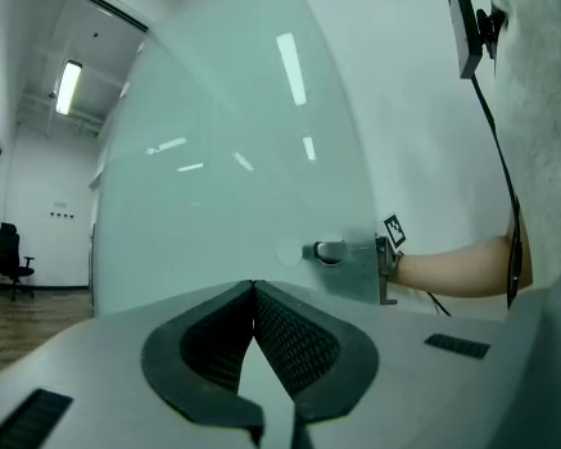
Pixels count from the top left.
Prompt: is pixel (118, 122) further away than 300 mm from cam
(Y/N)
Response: Y

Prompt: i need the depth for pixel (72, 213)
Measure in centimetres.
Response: Approximately 231.1 cm

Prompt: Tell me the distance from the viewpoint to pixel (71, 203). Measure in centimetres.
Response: Approximately 228.2 cm

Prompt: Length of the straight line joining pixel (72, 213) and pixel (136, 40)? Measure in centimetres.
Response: Approximately 310.6 cm

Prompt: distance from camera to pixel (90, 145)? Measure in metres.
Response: Approximately 2.480 m

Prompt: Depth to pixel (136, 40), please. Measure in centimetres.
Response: Approximately 141.4 cm

